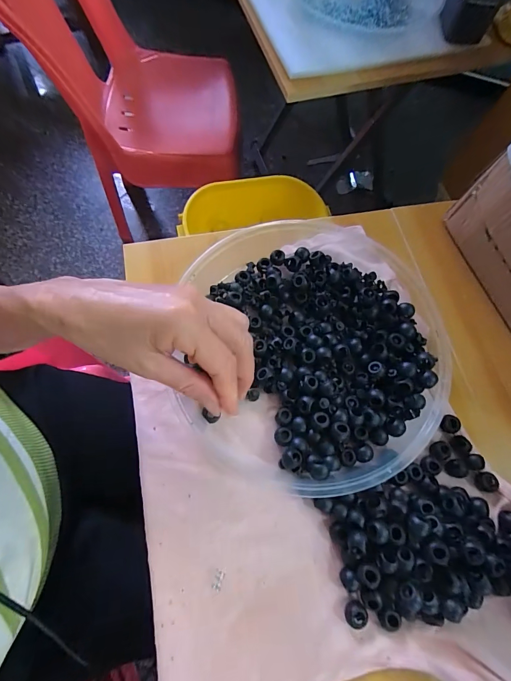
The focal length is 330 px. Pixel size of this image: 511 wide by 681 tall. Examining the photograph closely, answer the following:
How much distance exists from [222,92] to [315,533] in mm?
840

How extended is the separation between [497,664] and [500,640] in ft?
0.048

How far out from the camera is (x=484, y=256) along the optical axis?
1.080 ft

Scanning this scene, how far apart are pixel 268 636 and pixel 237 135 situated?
33.16 inches

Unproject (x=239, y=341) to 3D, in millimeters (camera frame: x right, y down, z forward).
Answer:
(-11, 0, 222)

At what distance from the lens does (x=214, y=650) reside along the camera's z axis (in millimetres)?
230

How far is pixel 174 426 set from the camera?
0.280 metres

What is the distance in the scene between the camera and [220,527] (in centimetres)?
25.7

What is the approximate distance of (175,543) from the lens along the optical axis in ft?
0.824

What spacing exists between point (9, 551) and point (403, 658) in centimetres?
32.5

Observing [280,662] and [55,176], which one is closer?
[280,662]

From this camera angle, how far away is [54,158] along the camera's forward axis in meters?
1.030

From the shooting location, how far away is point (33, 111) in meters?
1.070

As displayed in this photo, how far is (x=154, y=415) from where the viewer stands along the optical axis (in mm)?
283

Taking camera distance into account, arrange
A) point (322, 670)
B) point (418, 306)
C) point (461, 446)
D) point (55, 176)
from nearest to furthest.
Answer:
point (322, 670), point (461, 446), point (418, 306), point (55, 176)

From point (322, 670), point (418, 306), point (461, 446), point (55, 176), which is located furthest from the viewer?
point (55, 176)

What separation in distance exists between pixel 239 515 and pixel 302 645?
0.306 feet

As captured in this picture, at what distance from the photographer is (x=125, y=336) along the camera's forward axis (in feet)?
0.655

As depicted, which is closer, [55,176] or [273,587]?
[273,587]

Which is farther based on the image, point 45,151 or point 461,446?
point 45,151

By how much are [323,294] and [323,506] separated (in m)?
0.181

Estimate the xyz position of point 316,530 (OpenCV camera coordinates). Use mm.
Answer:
(48, 149, 260)

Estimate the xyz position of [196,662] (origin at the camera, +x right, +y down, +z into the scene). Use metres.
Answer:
(-0.041, 0.221, 0.227)
